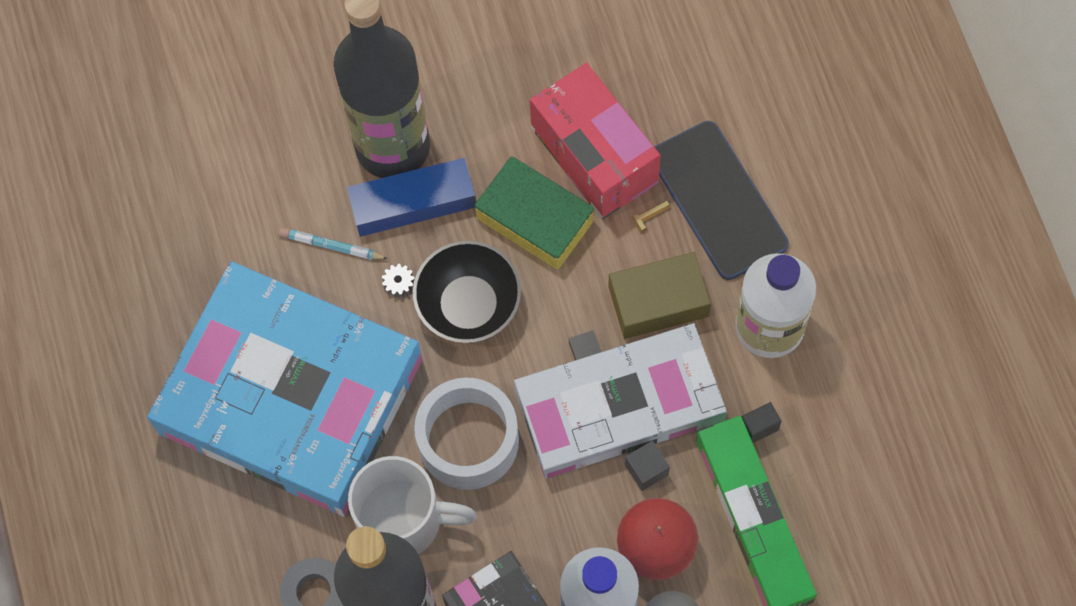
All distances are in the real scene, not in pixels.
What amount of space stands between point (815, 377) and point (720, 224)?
0.588 feet

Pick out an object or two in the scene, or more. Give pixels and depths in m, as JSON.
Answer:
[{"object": "box", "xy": [619, 401], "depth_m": 1.969}, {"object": "hex key", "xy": [649, 214], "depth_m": 2.060}]

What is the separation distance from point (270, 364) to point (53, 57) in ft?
1.418

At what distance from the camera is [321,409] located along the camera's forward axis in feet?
6.391

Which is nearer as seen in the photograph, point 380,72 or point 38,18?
point 380,72

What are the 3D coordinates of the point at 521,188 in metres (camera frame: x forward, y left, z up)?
(2.043, 0.016, 0.112)

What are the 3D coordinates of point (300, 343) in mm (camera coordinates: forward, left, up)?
(1970, 223, -38)

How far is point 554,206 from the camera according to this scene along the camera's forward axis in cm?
203.6

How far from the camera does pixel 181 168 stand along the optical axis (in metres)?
2.097

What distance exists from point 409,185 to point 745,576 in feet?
1.639

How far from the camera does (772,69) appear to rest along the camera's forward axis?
6.952 feet

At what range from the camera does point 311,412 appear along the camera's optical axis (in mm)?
1947

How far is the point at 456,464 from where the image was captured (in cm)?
198.7

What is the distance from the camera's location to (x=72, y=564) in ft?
6.440

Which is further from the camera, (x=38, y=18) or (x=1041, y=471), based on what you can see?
(x=38, y=18)

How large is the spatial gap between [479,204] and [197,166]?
293 mm

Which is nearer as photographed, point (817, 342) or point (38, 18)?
point (817, 342)

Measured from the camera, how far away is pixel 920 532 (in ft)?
6.414
